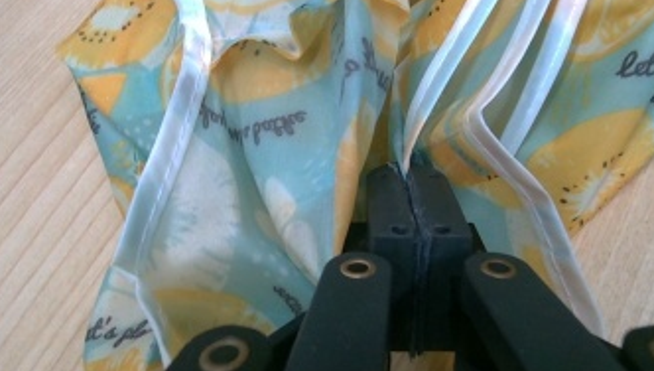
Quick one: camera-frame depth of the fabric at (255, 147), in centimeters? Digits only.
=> 10.2
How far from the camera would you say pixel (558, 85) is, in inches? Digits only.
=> 4.0
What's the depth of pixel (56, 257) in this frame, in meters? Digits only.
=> 0.143
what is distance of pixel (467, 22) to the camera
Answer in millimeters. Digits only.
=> 100
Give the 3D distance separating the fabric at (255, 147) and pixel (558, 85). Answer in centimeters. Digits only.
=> 7.7
